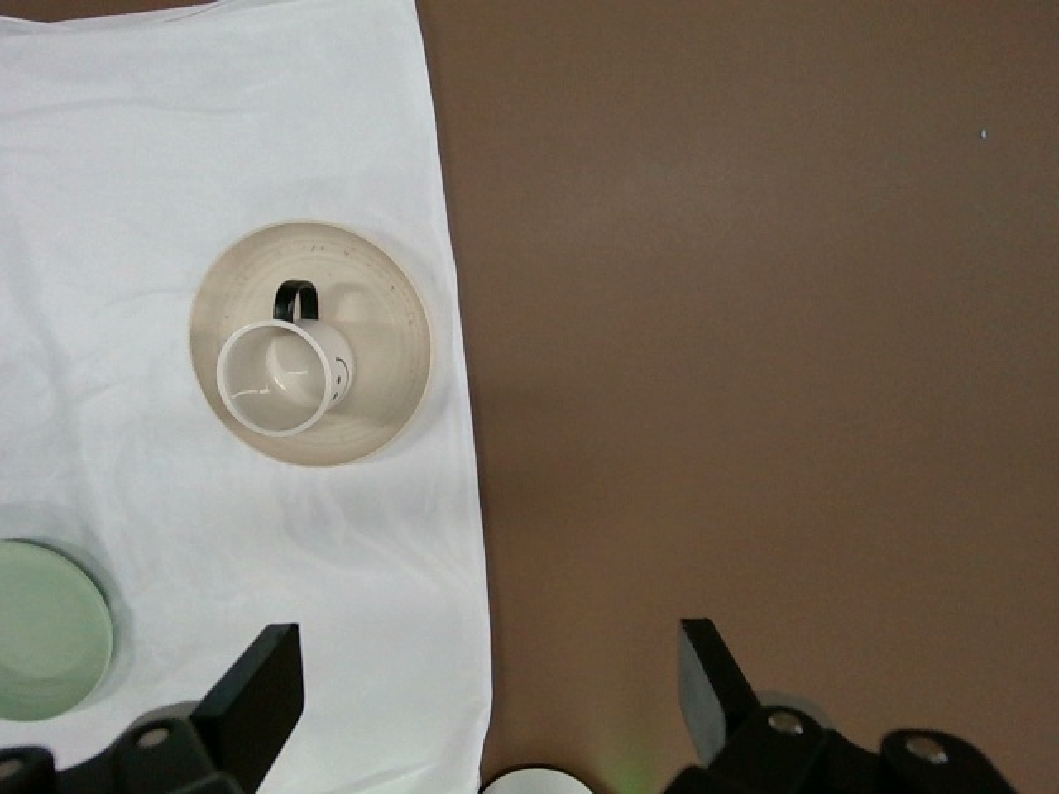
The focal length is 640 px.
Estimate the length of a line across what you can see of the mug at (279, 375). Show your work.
Real size ~ 10.9 cm
Endpoints: (236, 418), (329, 326)
Size in the image = sqrt((329 - 236)**2 + (418 - 326)**2) = 131 px
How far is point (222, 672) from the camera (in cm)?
66.7
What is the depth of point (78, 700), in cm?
66.1
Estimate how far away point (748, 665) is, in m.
0.65
